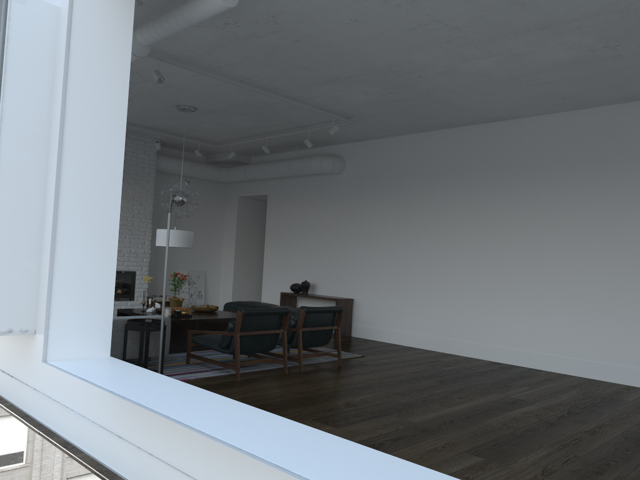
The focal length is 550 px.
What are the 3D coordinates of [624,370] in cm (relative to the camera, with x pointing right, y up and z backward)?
(342, -147, -624)

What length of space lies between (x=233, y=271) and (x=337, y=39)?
7.08 metres

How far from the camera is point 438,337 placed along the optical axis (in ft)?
26.1

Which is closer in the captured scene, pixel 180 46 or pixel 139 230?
pixel 180 46

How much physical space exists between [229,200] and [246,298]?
82.1 inches

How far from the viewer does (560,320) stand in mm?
6768

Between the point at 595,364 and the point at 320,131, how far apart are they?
5006 mm

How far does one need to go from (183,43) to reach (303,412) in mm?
3611

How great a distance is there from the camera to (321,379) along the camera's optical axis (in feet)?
18.5

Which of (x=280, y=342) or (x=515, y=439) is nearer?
(x=515, y=439)

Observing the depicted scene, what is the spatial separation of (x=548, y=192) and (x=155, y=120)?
5786 millimetres

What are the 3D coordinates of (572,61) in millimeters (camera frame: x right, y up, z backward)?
(2407, 1699, -5276)

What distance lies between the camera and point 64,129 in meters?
2.93

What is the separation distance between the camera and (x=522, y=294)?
7.13 m

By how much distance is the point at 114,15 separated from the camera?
312 cm

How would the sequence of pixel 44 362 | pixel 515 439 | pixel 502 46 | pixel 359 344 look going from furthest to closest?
pixel 359 344
pixel 502 46
pixel 515 439
pixel 44 362

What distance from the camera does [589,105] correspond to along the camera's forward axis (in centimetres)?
662

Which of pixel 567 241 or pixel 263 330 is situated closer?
pixel 263 330

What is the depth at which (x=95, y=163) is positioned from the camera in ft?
10.0

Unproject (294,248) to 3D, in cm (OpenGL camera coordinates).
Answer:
(-46, -15, -1016)

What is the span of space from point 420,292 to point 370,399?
3.54 m

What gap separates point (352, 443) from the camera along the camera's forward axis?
1845 millimetres

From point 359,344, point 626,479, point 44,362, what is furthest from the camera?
point 359,344
